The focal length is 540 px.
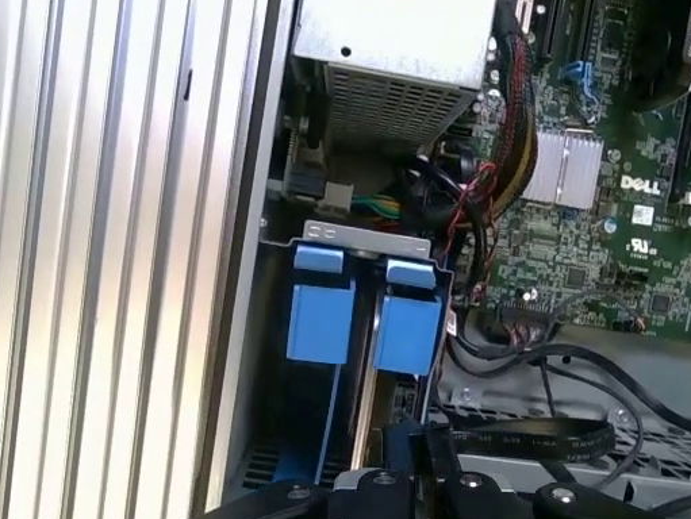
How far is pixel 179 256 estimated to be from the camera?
0.337m

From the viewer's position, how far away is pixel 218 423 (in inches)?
6.83

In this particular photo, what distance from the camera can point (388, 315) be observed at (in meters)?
0.184

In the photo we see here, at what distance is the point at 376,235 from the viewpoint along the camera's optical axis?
0.184 m

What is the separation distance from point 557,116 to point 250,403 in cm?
24.3

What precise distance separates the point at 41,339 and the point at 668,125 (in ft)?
1.343

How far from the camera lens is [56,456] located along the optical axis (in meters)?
0.332

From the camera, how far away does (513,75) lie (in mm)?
253

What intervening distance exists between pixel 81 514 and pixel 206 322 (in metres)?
0.143

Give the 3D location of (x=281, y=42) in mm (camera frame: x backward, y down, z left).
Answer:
(-169, -67, 19)

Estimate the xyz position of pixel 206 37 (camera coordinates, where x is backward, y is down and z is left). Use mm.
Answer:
(-338, -136, 85)

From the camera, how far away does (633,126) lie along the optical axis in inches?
12.76

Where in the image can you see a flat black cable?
(522, 435)

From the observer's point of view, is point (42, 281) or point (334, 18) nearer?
point (334, 18)

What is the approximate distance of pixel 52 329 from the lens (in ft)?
1.091

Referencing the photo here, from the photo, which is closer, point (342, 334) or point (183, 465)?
point (342, 334)

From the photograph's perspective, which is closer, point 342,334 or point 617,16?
point 342,334

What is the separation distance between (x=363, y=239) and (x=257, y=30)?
214mm
